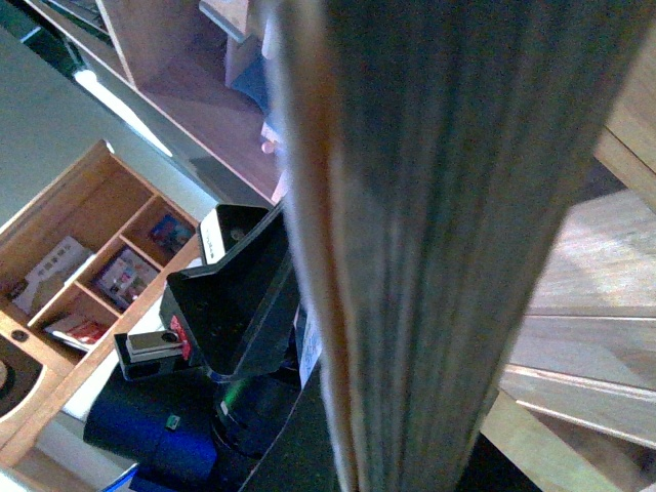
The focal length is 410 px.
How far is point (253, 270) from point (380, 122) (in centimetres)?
10.5

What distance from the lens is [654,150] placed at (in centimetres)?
23.7

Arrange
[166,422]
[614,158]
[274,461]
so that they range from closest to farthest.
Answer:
[274,461] < [166,422] < [614,158]

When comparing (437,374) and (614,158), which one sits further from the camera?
(614,158)

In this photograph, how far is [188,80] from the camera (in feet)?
2.658

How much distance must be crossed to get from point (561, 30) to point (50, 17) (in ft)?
3.281

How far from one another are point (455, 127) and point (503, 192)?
1.4 cm

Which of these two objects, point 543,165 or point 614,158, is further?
point 614,158

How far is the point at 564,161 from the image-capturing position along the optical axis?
72mm

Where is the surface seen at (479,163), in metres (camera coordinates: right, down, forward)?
(0.025, -0.015, 0.068)

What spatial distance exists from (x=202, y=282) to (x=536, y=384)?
27.72 inches

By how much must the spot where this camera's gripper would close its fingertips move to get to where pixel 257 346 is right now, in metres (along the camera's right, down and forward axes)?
(-0.034, 0.013, 0.053)

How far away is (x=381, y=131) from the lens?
6.9 cm

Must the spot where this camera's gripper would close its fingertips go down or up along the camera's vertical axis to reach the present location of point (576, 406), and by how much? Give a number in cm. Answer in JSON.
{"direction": "down", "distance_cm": 22.7}

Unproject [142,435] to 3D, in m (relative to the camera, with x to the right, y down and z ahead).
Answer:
(-0.088, 0.088, 0.193)

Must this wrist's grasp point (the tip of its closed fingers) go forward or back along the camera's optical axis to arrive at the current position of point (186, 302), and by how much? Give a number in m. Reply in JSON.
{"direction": "forward", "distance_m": 0.062}

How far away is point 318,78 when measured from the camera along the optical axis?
0.226ft

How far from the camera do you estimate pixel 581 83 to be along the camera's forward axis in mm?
70

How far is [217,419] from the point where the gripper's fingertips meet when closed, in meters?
0.129

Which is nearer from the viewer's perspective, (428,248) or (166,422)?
(428,248)

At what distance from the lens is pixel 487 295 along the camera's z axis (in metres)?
0.071

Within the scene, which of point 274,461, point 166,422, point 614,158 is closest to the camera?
point 274,461

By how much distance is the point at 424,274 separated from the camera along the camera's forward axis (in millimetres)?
70

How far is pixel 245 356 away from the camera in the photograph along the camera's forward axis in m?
0.153

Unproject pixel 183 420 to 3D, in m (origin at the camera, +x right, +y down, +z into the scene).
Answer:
(-0.070, 0.082, 0.196)

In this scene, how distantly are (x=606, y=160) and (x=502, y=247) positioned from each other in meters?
0.240
